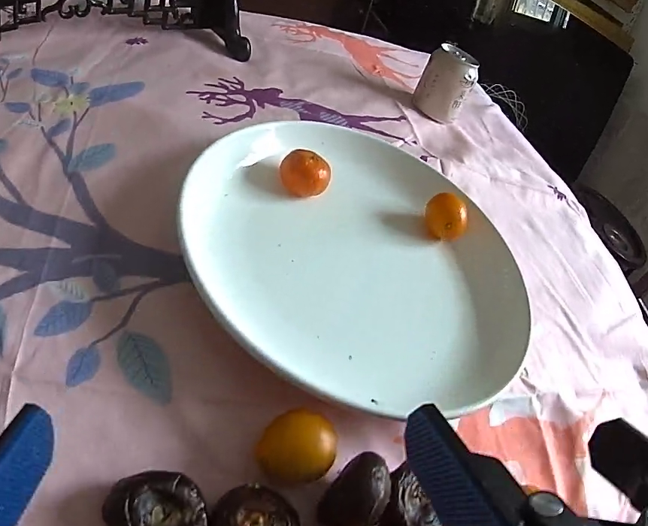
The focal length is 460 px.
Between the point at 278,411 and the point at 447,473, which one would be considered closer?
the point at 447,473

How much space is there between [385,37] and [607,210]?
957mm

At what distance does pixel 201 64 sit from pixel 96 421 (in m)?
0.398

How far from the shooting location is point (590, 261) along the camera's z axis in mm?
455

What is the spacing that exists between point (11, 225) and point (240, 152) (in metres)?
0.170

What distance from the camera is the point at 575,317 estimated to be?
0.381m

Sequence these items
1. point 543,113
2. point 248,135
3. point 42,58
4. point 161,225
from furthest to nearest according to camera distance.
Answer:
1. point 543,113
2. point 42,58
3. point 248,135
4. point 161,225

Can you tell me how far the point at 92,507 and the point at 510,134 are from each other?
0.647 meters

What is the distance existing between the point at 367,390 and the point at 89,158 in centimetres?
25.5

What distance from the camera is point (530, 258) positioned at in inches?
16.45

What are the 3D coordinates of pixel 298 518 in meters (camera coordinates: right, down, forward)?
(-0.007, 0.114, 0.186)

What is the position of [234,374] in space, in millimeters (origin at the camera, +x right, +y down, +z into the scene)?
(-47, 59, 237)

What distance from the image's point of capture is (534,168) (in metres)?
0.553

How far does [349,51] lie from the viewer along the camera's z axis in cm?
63.2

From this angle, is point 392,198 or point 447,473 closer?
point 447,473

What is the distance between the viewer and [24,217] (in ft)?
0.832

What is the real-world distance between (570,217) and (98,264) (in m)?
0.507

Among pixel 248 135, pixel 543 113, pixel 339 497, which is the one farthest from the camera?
pixel 543 113

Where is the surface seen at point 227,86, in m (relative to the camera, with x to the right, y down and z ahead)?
(-0.092, -0.182, 0.441)

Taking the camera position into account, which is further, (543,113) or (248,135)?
(543,113)

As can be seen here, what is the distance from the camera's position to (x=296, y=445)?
0.641 feet

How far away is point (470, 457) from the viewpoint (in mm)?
91

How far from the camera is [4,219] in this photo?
0.246 m
